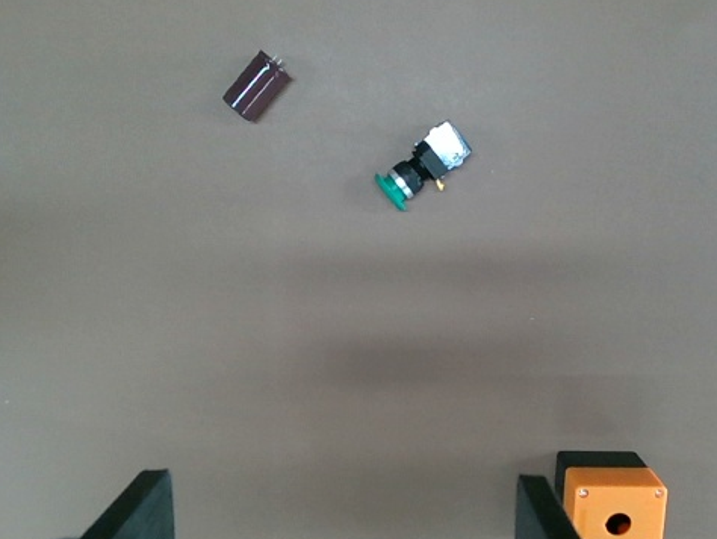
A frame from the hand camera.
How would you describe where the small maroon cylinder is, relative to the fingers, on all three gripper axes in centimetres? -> Estimate: 8.5cm to the left, 18.0cm up and 33.1cm forward.
